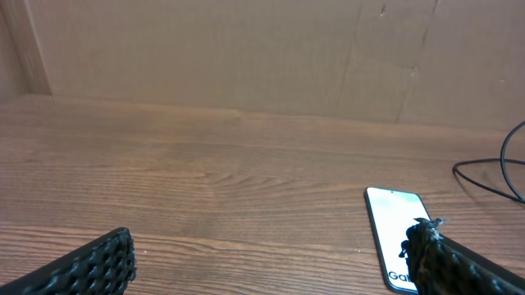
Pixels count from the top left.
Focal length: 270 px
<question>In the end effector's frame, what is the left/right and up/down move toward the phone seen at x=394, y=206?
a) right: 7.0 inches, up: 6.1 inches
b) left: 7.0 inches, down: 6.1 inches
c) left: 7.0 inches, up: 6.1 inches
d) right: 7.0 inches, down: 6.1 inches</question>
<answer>d</answer>
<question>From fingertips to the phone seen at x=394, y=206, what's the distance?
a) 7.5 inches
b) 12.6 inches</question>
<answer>b</answer>
